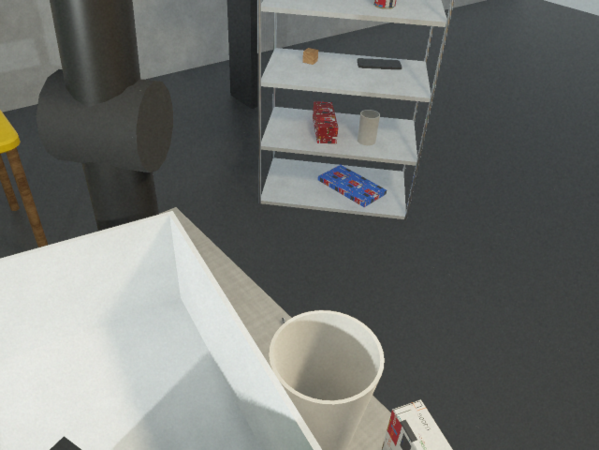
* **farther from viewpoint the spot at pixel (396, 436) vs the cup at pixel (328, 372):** The cup at pixel (328, 372).
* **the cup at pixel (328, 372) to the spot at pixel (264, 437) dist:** 0.081 meters.
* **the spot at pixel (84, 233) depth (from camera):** 1.793 meters.
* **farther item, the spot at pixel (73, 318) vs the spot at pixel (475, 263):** The spot at pixel (475, 263).
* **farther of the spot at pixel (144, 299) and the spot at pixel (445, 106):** The spot at pixel (445, 106).
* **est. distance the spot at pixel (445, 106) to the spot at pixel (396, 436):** 2.504 meters.
